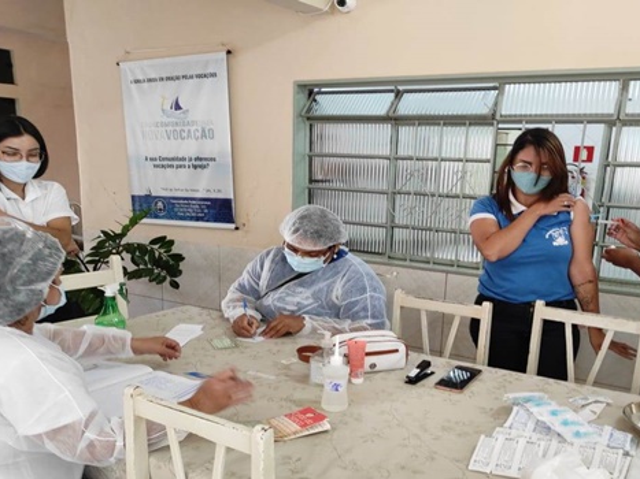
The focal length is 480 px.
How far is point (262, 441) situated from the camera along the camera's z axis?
771 millimetres

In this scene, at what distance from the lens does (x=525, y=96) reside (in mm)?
2442

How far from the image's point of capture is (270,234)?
3.20 meters

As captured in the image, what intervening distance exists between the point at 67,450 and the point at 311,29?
2.55 metres

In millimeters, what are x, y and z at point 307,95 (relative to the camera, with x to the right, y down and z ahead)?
(-75, -905, 3016)

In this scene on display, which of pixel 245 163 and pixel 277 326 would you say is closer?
pixel 277 326

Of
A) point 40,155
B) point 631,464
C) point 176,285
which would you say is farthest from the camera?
point 176,285

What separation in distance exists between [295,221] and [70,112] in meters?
4.43

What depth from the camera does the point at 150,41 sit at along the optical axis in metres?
3.47

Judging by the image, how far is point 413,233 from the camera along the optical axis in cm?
284

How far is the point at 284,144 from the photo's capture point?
3043mm

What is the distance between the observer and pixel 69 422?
0.94 metres

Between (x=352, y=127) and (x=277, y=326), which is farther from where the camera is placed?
(x=352, y=127)

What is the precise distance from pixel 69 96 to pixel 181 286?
9.63ft

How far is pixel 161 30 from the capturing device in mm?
3401

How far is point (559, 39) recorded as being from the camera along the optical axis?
222cm

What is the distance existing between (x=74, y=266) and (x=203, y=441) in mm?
2198

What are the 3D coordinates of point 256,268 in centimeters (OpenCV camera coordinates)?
(-27, 13, 208)

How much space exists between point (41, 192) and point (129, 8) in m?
1.98

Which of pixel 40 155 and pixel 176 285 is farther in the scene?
pixel 176 285

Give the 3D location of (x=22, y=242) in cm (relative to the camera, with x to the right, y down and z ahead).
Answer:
(-62, 1, 104)

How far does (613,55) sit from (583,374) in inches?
61.2

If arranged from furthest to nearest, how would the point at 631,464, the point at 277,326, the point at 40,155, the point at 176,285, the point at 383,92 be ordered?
the point at 176,285, the point at 383,92, the point at 40,155, the point at 277,326, the point at 631,464
